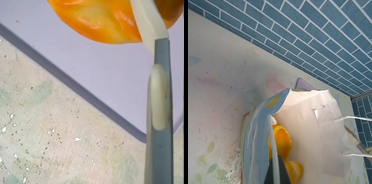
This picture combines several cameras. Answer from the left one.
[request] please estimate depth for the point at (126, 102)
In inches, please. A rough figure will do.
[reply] About 12in.
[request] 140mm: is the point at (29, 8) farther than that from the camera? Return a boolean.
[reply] True
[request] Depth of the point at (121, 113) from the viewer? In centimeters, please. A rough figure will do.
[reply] About 30cm.
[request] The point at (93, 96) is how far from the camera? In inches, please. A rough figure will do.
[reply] About 12in.
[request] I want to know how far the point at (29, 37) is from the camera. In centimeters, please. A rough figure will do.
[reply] About 31cm.
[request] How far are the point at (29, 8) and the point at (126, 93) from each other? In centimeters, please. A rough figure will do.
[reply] About 14cm.
